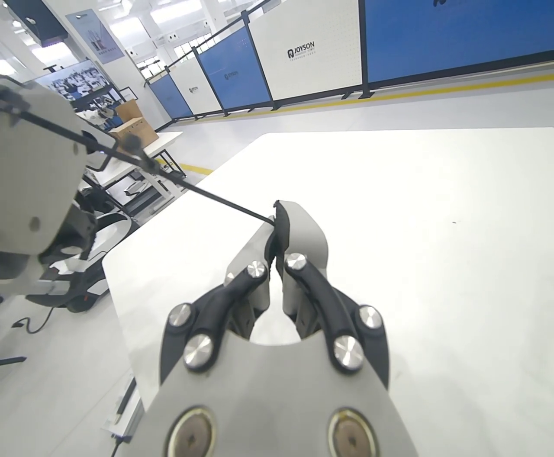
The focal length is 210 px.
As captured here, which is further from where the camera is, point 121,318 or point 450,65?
point 450,65

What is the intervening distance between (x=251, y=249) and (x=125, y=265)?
442mm

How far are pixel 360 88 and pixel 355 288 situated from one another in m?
2.508

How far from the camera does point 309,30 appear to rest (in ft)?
6.600

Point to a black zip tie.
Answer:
[207,195]

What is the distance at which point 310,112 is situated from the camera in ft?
7.480

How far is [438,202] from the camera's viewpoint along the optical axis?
26.2 centimetres

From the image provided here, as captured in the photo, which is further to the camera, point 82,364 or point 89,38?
point 89,38

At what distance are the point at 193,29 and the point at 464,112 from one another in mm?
5515

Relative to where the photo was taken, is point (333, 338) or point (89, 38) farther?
point (89, 38)

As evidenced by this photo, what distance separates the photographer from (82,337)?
1239 millimetres

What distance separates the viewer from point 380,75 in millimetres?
1932

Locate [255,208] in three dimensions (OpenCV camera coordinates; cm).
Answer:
(-4.9, -1.9, 38.8)

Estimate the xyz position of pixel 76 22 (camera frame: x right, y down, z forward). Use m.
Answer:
(-3.515, -3.350, 3.239)

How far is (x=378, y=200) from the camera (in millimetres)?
299

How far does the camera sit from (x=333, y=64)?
6.846 ft

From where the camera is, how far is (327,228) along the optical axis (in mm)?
296

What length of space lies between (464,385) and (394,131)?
0.411m
